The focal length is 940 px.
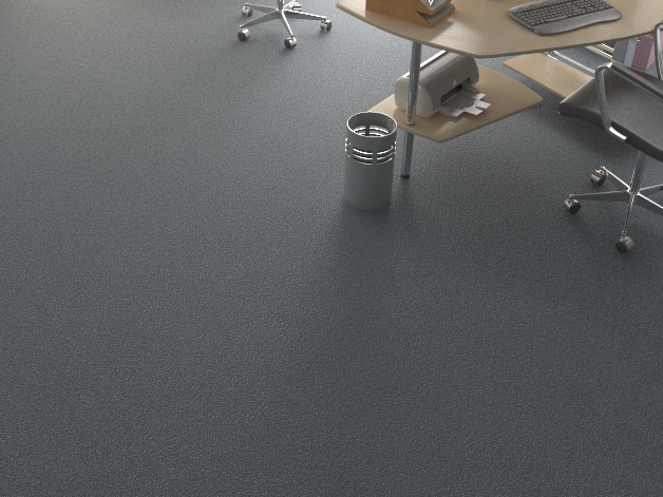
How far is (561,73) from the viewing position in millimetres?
4752

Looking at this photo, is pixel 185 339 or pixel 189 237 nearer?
pixel 185 339

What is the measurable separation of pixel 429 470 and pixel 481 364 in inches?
20.0

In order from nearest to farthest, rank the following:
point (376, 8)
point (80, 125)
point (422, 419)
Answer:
point (422, 419) → point (376, 8) → point (80, 125)

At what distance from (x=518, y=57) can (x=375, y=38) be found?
881mm

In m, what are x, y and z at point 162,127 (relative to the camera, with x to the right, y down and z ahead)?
(-0.81, -0.58, 4.47)

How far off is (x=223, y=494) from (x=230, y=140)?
1.99 metres

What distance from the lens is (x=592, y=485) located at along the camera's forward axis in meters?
2.89

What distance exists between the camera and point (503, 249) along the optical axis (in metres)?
3.80

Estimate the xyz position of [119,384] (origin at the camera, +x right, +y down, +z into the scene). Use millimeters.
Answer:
(-703, 451, 3165)

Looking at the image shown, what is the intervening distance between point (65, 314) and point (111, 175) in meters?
0.90

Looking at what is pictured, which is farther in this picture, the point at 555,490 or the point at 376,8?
the point at 376,8

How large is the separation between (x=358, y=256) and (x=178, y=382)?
0.93 metres

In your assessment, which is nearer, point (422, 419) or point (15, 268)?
point (422, 419)

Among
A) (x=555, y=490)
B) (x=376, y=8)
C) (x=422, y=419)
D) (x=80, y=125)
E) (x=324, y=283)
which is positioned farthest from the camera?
(x=80, y=125)

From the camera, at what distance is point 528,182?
4197 mm

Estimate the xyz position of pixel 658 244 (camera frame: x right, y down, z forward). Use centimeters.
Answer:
(136, -2, 386)

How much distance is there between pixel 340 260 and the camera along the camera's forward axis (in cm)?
372

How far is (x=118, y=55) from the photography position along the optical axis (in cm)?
504

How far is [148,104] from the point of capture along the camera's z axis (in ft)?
15.2

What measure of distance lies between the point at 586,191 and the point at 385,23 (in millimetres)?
1199

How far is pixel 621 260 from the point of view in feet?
12.4

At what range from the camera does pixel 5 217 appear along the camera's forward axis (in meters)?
3.87
